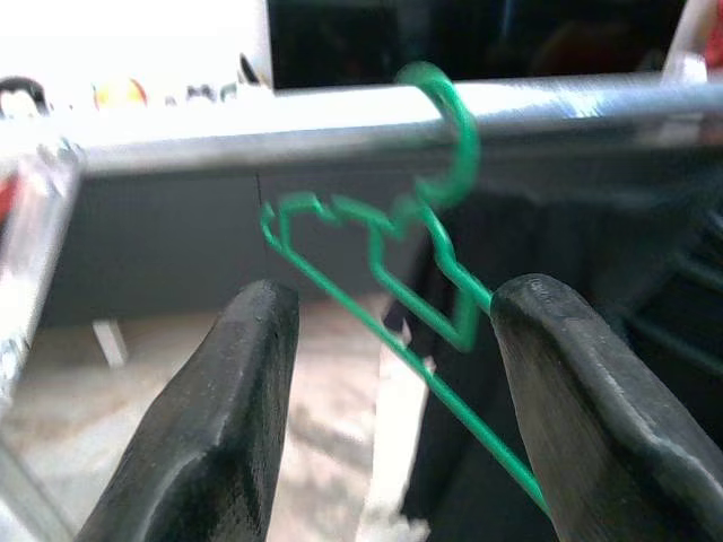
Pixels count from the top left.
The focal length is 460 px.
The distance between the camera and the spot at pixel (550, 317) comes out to 76 mm.
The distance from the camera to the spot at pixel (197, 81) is 1078 mm.
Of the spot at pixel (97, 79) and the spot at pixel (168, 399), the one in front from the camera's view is the spot at pixel (168, 399).
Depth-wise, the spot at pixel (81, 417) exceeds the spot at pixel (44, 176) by 825 mm.
